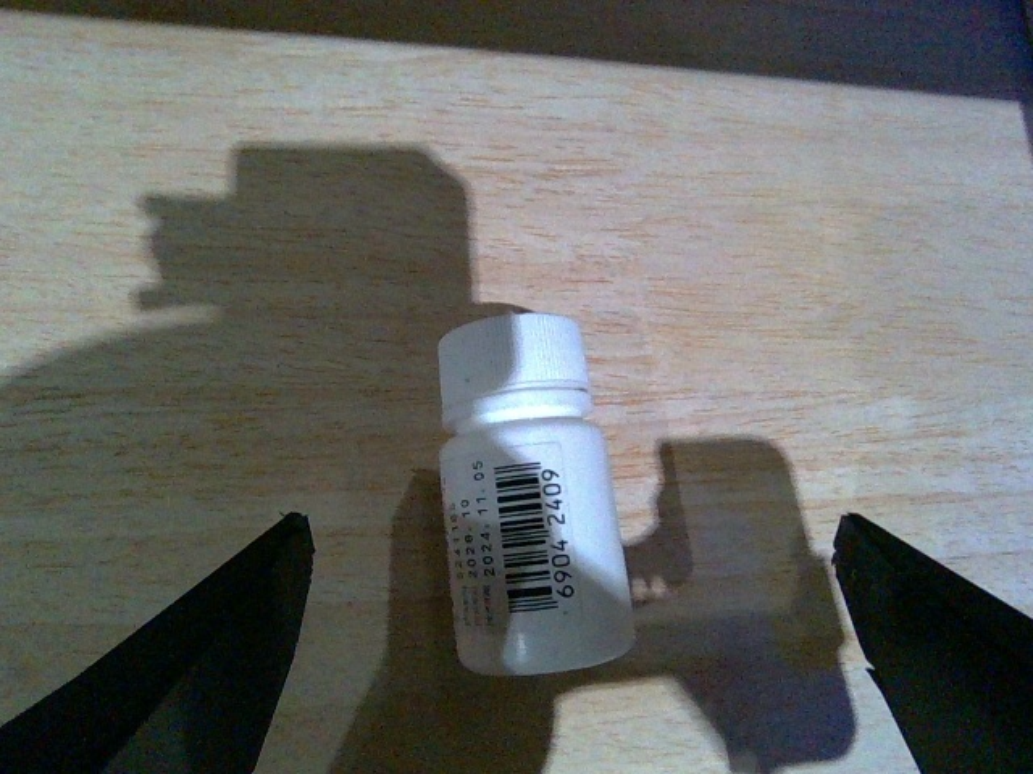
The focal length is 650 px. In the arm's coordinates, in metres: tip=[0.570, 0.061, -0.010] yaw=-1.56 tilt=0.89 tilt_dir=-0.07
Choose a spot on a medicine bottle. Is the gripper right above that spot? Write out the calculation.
Medicine bottle: at (530, 499)
Going straight down, the gripper lands at: (567, 538)
Offset right in the image ≈ -0.007 m
Offset up in the image ≈ 0.005 m
Image right, in the arm's axes = (cos(yaw), sin(yaw)) = (cos(-1.56), sin(-1.56)) = (0.011, -1.000)
Image up, in the arm's axes = (-sin(yaw), cos(yaw)) = (1.000, 0.011)
Move = offset right × image right + offset up × image up = -0.007 × (0.011, -1.000) + 0.005 × (1.000, 0.011) = (0.005, 0.007) m
New position = tip + move = (0.570, 0.061) + (0.005, 0.007) = (0.575, 0.068) m
Distance to move = √(0.005² + 0.007²) = 0.009 m
Lined up (within 0.02 m)? 0.009 < 0.02, so yes
